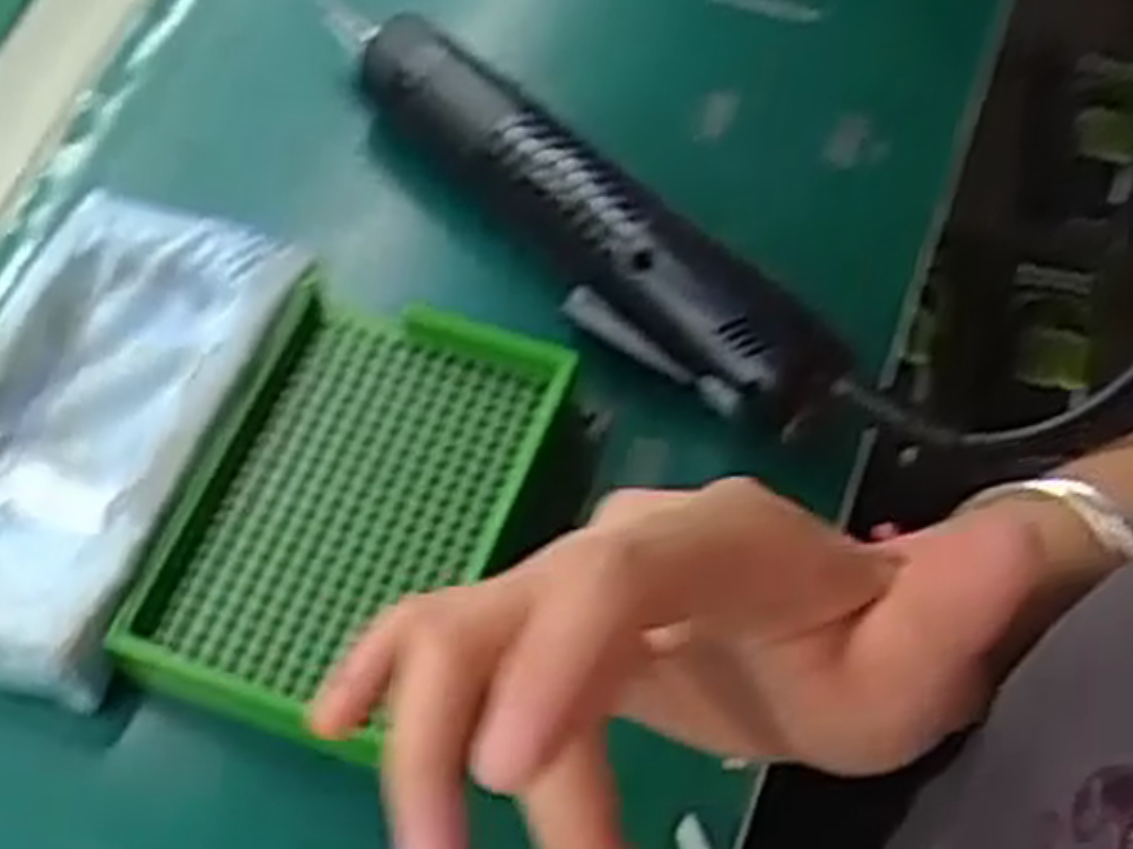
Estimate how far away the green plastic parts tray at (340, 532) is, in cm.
44.1
